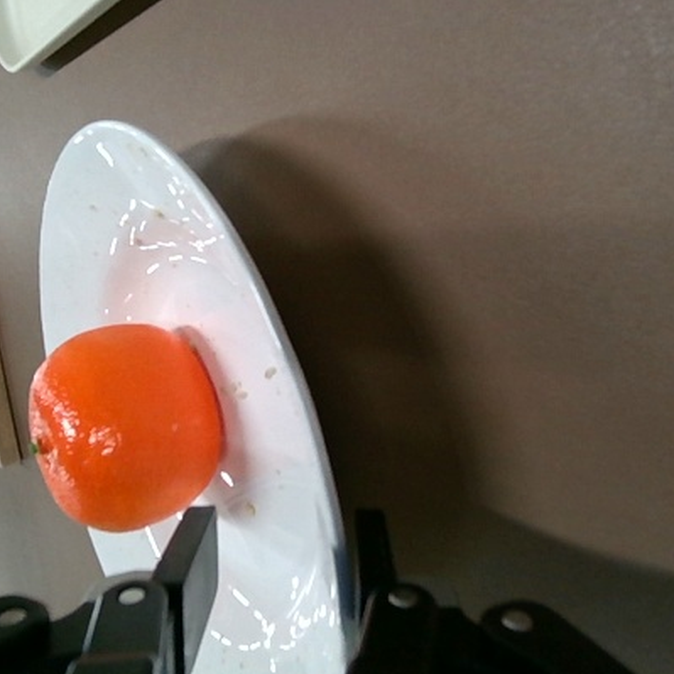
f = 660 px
Would the orange near (x=124, y=407) turn out narrow enough for fingers spreading to 3 centimeters?
A. No B. Yes
A.

Right or left? Which way must the orange near (x=124, y=407) be moved for it to appear horizontally centred in the photo?
A. right B. left
A.

